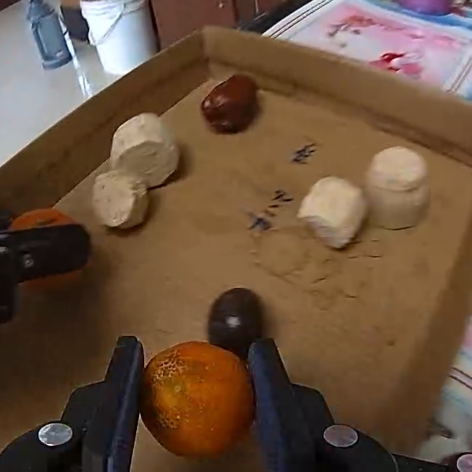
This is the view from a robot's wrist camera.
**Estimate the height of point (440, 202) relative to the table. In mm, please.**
Approximately 0 mm.

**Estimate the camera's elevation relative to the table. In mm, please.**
Approximately 158 mm.

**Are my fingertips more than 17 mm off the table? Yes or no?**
Yes.

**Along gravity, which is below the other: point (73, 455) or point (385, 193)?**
Point (385, 193).

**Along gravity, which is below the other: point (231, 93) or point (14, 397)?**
Point (14, 397).

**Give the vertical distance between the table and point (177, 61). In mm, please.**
Approximately 20 mm.

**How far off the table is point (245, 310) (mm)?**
Approximately 23 mm.

